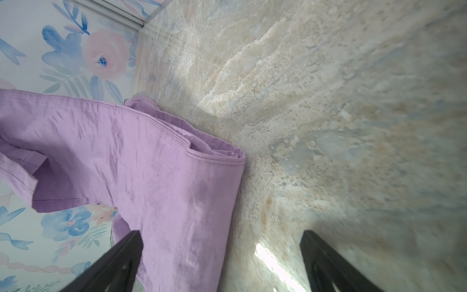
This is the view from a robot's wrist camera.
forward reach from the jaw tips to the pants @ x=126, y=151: 6.3 inches
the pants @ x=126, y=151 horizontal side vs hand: left
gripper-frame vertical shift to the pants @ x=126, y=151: down by 1.3 inches
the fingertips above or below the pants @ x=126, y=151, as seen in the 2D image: below
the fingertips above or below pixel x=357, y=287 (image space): above
